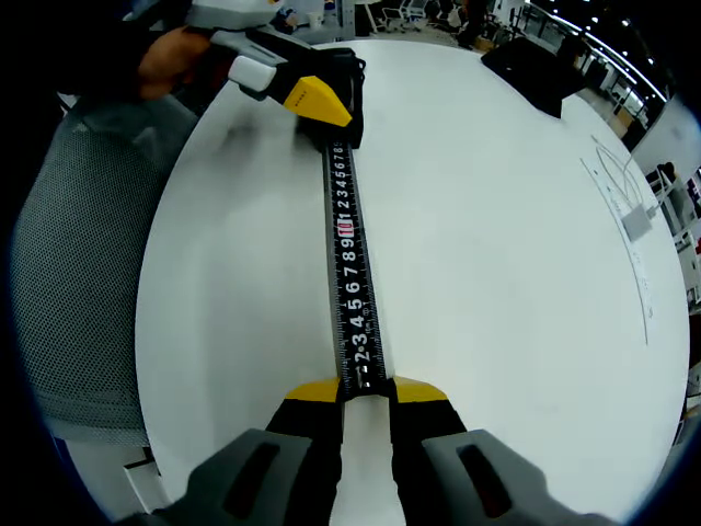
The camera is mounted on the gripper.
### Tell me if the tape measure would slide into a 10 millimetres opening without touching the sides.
No.

